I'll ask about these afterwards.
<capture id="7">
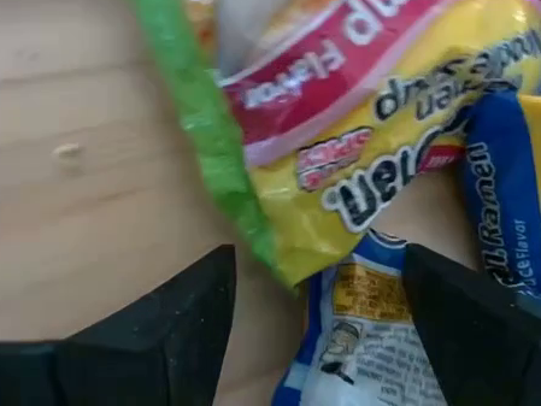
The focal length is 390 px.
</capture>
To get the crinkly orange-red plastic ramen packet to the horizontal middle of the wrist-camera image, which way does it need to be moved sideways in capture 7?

Left

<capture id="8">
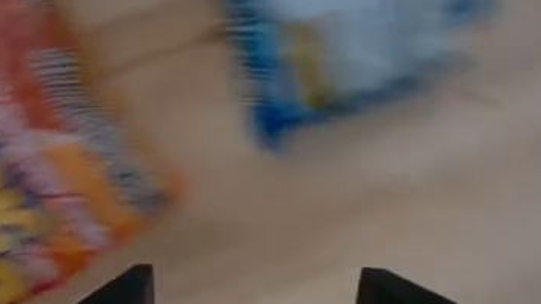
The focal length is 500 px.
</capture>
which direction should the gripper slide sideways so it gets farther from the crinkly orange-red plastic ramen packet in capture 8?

Right

